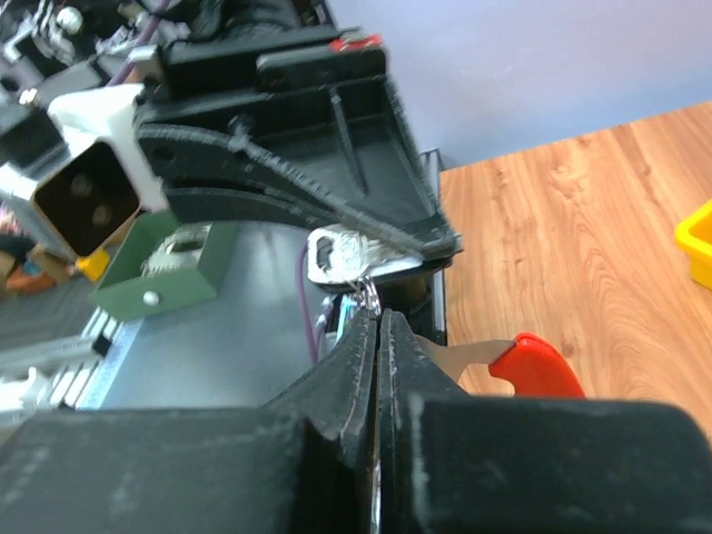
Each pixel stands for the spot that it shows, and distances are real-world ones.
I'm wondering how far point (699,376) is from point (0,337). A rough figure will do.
316 centimetres
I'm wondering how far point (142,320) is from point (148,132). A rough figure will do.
63 centimetres
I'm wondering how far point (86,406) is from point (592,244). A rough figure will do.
67 centimetres
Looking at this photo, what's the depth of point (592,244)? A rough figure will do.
51 centimetres
